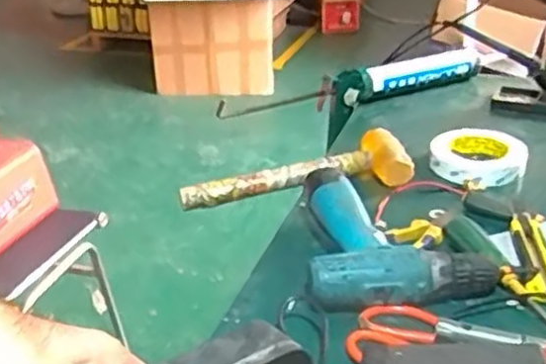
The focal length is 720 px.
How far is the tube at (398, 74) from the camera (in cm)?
120.3
